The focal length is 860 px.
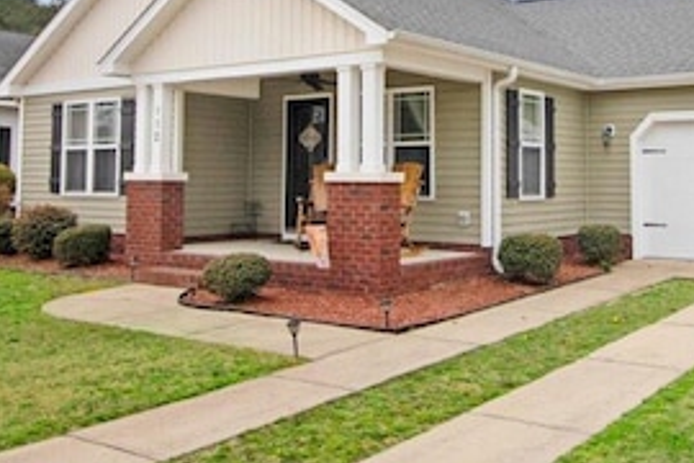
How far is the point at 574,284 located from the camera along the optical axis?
1165 cm

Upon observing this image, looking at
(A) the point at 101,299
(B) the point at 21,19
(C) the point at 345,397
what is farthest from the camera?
(B) the point at 21,19

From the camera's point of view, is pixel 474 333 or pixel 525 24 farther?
pixel 525 24

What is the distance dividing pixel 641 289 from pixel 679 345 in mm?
3458

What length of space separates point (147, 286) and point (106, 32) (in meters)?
5.56

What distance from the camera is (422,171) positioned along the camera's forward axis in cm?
1248

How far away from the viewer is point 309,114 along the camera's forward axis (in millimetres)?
14050

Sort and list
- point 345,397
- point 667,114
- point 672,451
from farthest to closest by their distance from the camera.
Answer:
1. point 667,114
2. point 345,397
3. point 672,451

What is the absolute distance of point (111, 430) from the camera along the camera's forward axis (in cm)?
586

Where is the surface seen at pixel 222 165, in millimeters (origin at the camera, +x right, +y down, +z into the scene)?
(-2067, -1146, 14568)

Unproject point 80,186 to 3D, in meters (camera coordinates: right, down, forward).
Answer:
(-4.68, -0.87, 15.68)

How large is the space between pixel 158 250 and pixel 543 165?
5817 mm

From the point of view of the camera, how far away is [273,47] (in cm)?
1106

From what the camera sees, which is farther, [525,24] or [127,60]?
[525,24]

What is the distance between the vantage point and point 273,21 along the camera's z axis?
11048 mm

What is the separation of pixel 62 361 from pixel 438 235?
6.06 metres

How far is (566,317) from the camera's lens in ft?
30.3

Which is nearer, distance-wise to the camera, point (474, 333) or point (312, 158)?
point (474, 333)

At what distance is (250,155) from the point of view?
14944mm

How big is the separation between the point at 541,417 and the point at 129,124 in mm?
10352

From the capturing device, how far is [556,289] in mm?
11267

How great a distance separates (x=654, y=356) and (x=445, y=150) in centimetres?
561

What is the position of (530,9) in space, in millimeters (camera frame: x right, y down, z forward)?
(3933, -4760, 17597)
